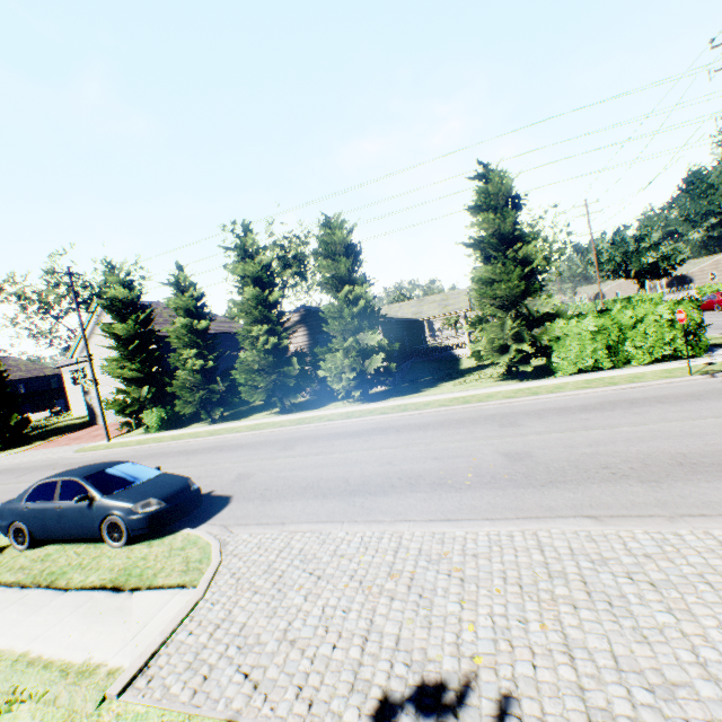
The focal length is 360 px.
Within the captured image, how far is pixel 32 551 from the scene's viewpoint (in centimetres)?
851

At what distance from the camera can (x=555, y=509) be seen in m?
6.11

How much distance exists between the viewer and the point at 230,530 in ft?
25.3

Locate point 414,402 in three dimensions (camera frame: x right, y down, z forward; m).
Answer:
(2.58, 1.98, 17.39)

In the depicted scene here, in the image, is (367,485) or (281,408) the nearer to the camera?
(367,485)

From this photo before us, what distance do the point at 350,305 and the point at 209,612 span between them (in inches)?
626

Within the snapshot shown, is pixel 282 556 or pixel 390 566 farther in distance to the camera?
pixel 282 556

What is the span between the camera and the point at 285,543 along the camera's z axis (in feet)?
22.0

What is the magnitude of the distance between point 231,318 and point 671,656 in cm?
7184

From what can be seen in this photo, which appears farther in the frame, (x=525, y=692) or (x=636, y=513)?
(x=636, y=513)

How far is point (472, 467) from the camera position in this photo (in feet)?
28.0

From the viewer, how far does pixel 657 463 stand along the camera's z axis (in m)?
7.01

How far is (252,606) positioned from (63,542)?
22.0ft

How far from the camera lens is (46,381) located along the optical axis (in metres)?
63.6

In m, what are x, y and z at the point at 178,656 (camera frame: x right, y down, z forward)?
(-2.28, 3.69, 4.52)

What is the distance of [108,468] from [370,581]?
7452mm

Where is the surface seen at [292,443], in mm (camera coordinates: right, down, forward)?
(-2710, 3293, 14336)

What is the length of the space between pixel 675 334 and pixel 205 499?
2018 centimetres

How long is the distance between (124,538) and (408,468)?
6529 mm

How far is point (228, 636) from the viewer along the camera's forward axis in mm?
4656

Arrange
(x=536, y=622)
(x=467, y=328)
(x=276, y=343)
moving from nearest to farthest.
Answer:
(x=536, y=622) → (x=467, y=328) → (x=276, y=343)

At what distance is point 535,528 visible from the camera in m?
5.65

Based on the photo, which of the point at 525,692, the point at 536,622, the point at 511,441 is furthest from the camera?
the point at 511,441
